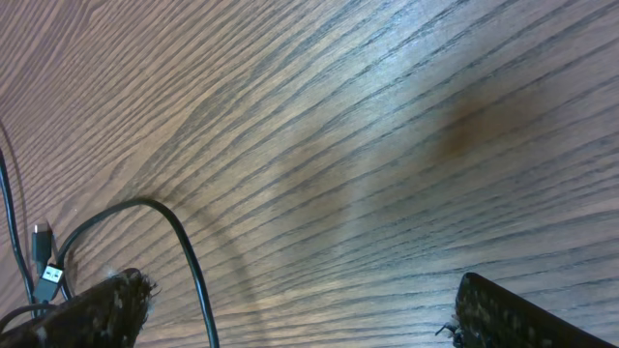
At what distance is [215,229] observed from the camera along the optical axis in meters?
0.193

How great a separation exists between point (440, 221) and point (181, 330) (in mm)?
200

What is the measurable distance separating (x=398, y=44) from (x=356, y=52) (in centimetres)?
1.8

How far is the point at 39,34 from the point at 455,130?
26.5 cm

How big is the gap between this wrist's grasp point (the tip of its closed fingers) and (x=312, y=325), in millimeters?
104

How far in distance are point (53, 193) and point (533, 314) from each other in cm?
30.8

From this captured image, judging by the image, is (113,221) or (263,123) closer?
(263,123)

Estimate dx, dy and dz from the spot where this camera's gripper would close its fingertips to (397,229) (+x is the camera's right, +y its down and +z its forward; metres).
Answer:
(0.043, -0.008, 0.055)

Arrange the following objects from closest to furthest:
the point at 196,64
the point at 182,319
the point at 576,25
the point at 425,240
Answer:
the point at 576,25, the point at 425,240, the point at 196,64, the point at 182,319

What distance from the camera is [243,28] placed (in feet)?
0.504

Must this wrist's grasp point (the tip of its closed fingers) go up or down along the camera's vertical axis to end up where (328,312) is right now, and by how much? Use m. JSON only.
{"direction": "down", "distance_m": 0.045}

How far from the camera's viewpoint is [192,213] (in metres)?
0.196

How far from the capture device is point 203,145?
0.180 m

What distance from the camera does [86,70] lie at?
0.201 m

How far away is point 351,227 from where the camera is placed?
6.25 inches

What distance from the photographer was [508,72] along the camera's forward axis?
11.9 cm

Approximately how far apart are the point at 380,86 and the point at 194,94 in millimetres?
101

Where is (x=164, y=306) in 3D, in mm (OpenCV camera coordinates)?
(-105, 99, 230)

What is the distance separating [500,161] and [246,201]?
12.6 centimetres

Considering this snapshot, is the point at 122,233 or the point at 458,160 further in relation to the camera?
the point at 122,233

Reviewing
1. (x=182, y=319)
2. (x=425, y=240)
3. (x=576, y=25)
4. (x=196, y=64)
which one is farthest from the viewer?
(x=182, y=319)

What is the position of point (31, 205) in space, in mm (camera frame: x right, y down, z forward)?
(-232, 28, 262)

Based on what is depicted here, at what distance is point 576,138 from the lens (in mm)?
116

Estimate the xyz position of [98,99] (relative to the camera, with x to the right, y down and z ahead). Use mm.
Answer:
(-136, -48, 203)

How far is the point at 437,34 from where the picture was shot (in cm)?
12.4

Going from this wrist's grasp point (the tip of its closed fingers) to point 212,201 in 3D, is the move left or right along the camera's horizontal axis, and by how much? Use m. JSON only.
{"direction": "left", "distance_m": 0.056}
